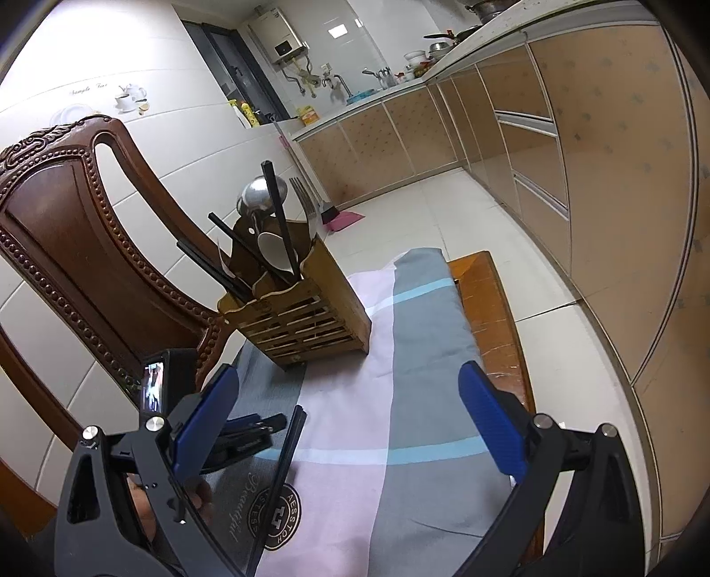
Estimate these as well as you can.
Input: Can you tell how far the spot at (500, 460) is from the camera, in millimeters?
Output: ~68 mm.
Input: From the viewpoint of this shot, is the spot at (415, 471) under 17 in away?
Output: Yes.
